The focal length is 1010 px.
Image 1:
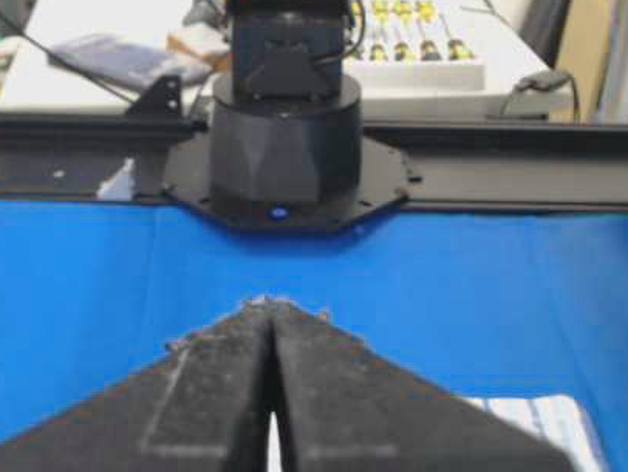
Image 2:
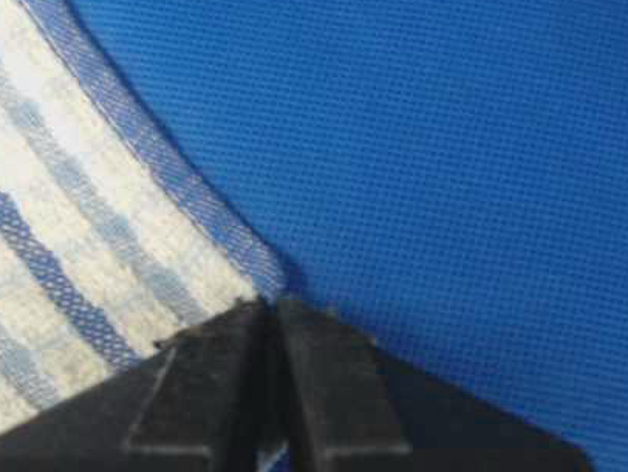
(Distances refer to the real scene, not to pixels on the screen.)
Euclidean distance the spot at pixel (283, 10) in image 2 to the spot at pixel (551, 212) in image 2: 53 mm
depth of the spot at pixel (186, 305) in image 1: 689 mm
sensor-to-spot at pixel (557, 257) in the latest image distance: 156 mm
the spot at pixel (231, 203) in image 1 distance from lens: 799 mm
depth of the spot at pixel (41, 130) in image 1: 926 mm
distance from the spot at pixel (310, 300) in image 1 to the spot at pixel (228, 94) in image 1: 187 mm
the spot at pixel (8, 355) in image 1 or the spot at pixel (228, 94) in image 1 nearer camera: the spot at pixel (8, 355) in image 1
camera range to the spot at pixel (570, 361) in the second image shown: 152 mm
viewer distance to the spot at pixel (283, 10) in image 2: 163 mm
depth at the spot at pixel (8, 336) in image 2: 154 mm
